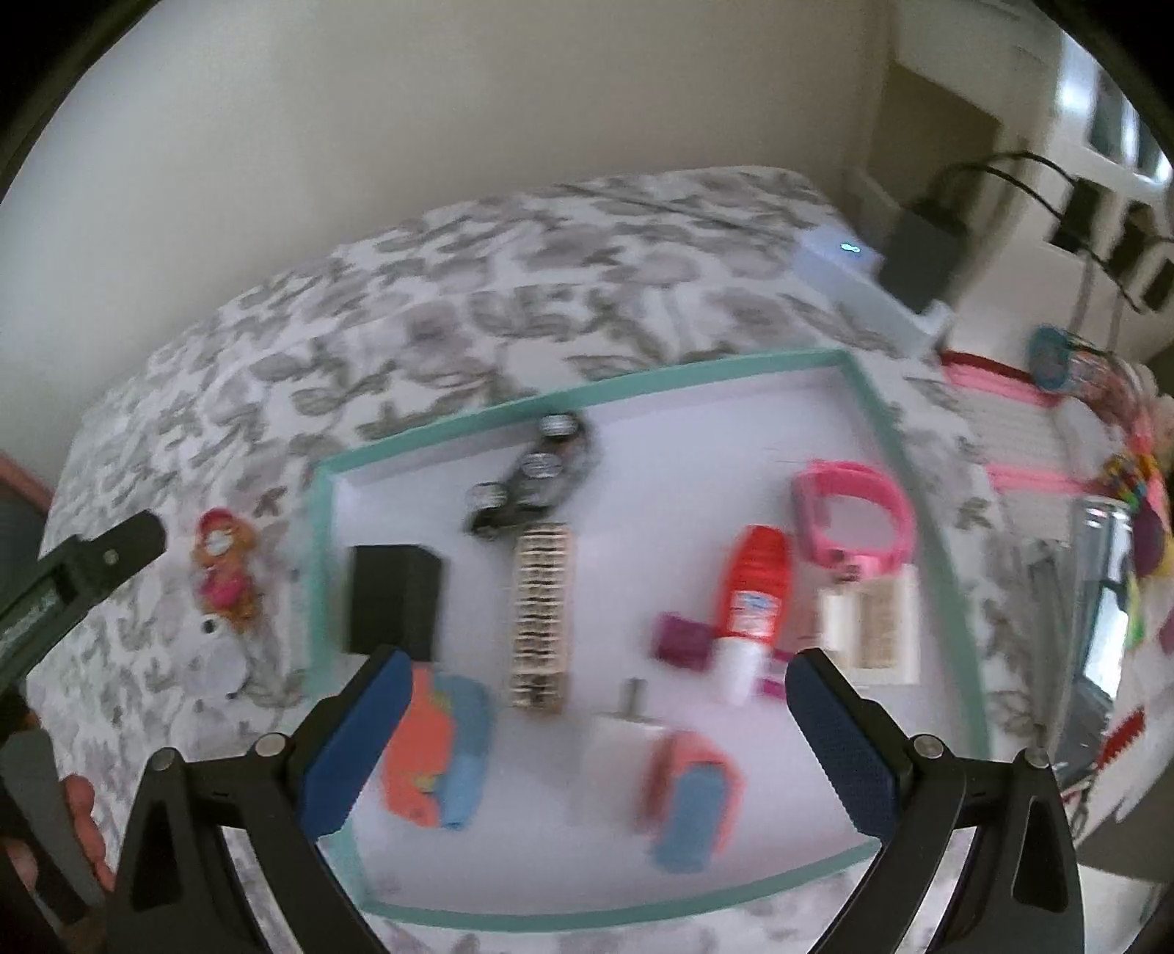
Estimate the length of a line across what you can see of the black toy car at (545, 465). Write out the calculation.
Actual size ≈ 6.8 cm
Endpoints: (478, 535), (586, 424)
Size in pixels = √((586 - 478)² + (535 - 424)²) = 155 px
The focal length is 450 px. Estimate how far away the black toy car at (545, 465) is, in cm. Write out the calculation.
Distance from the camera = focal length × actual size / size in pixels = 450 × 6.8 / 155 = 19.7 cm
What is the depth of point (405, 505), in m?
0.23
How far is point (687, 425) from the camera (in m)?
0.22
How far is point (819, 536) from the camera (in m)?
0.17
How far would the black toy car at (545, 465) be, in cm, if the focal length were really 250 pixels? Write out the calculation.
Distance from the camera = focal length × actual size / size in pixels = 250 × 6.8 / 155 = 11.0 cm
